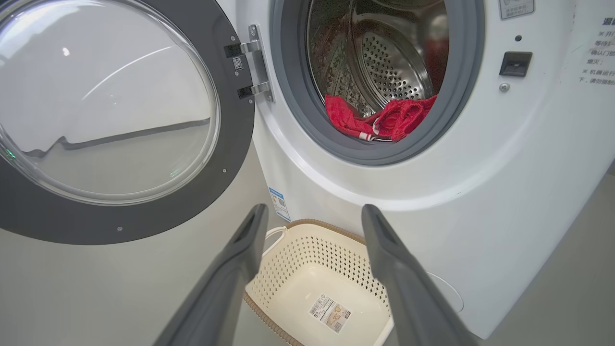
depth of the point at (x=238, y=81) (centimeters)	41.8
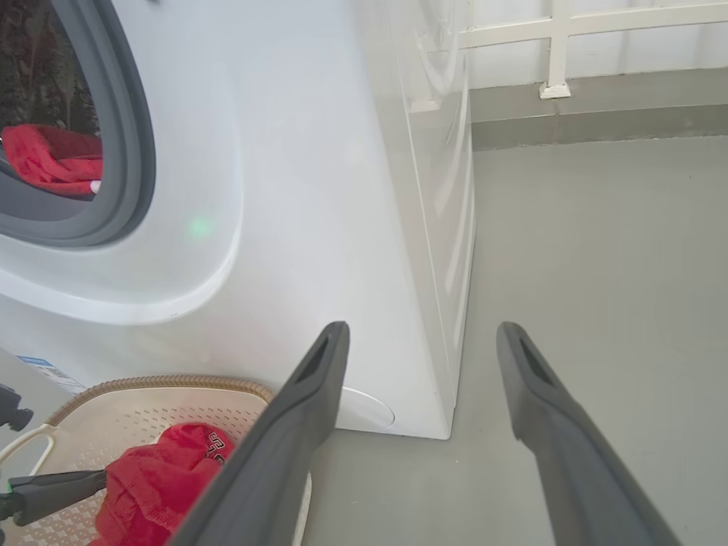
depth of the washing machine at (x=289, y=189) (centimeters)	20.1
